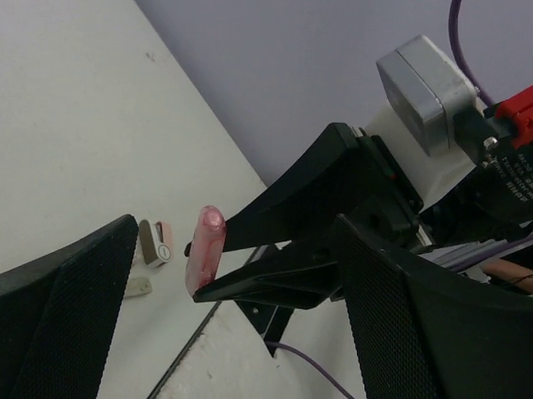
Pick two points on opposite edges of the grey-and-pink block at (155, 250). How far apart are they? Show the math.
True span ≈ 5.8 cm
Edge pixels: (155, 223), (155, 266)
Span in pixels = 266 - 223 = 43 px
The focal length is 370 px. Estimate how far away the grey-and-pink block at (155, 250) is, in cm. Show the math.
Distance = focal length × true span / span in pixels = 370 × 5.8 / 43 = 49.9 cm
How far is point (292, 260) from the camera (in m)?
0.198
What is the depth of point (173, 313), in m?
0.464
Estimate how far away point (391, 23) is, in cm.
72.8
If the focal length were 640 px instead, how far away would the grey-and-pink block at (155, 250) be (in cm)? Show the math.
Distance = focal length × true span / span in pixels = 640 × 5.8 / 43 = 86.3 cm
